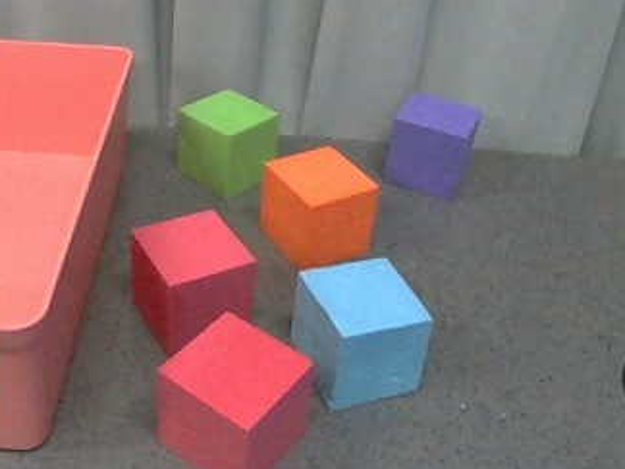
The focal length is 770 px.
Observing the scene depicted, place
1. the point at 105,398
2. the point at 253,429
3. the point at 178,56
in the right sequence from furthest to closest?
1. the point at 178,56
2. the point at 105,398
3. the point at 253,429

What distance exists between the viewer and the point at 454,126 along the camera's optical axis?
639 millimetres

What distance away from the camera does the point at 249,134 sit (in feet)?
2.006

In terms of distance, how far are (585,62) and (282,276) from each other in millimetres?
350

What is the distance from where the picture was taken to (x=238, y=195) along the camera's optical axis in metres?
0.636

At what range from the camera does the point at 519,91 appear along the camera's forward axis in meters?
0.714

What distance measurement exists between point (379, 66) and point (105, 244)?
0.291m

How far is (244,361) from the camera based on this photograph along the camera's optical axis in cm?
39.9

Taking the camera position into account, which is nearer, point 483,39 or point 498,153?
point 483,39

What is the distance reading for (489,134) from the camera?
2.447ft

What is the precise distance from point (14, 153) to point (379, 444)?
1.326 ft

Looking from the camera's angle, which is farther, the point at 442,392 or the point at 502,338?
the point at 502,338

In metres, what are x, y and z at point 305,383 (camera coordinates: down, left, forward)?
(0.077, 0.004, 0.407)

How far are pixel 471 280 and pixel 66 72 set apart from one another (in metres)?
0.357

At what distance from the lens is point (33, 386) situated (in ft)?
1.218

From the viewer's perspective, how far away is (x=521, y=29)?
2.228 feet

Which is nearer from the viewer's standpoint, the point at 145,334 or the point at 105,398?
the point at 105,398

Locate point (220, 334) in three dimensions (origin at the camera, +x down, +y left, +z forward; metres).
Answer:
(0.053, 0.050, 0.411)

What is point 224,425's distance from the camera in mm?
375

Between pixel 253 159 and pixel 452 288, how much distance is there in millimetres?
190

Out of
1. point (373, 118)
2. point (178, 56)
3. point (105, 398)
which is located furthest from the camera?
point (373, 118)

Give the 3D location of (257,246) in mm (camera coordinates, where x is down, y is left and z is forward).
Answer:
(8, 42, 581)

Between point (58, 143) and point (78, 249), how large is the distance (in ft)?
0.806
